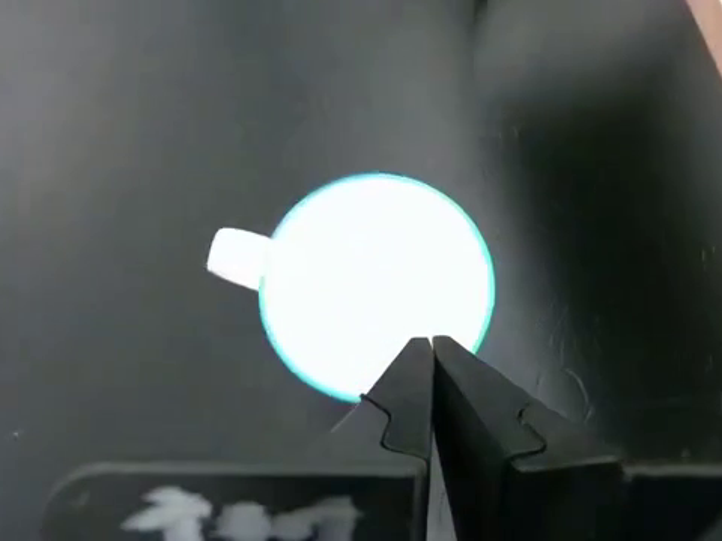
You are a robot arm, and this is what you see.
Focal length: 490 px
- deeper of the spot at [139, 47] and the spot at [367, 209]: the spot at [139, 47]
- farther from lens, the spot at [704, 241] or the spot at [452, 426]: the spot at [704, 241]
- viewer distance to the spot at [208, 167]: 30.3 cm
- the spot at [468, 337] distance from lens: 17.2 cm
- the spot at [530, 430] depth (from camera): 6.2 cm
